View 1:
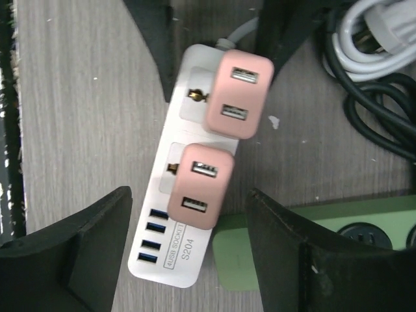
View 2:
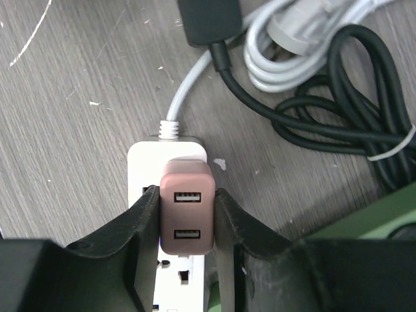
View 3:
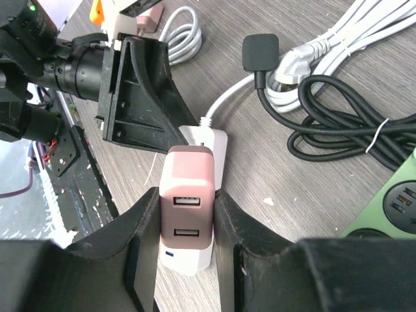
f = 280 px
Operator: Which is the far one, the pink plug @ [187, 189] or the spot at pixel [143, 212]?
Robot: pink plug @ [187, 189]
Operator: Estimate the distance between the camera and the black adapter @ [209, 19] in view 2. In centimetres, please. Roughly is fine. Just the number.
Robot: 17
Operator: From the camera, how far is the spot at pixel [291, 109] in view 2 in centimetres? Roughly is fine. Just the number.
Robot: 20
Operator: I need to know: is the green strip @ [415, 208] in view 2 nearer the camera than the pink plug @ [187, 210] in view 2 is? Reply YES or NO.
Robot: NO
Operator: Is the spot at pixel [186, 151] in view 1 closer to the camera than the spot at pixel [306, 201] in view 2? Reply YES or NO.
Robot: YES
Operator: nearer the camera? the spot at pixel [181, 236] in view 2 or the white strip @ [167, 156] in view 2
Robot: spot at pixel [181, 236] in view 2
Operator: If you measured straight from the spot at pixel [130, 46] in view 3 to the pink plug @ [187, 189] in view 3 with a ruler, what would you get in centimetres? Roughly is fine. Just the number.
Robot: 16
